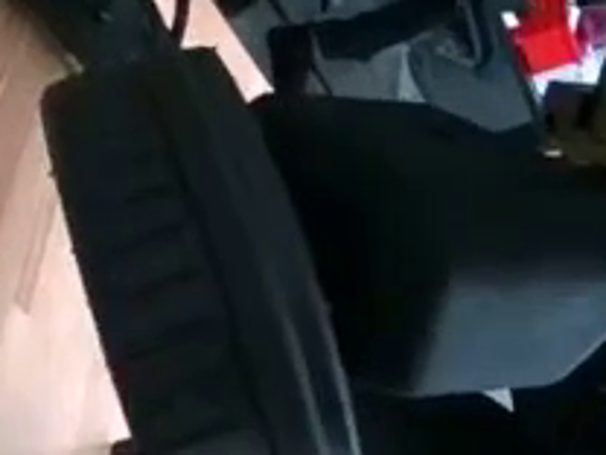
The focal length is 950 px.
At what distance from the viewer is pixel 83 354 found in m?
0.485

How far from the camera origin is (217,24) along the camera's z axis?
75.3 centimetres

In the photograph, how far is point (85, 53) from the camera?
0.539m

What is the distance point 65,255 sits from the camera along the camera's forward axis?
495 mm

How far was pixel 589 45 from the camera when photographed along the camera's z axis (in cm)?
260.3

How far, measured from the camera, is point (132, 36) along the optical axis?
1.852 feet

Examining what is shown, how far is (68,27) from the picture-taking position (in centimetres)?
52.7

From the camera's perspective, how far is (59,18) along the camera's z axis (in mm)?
520
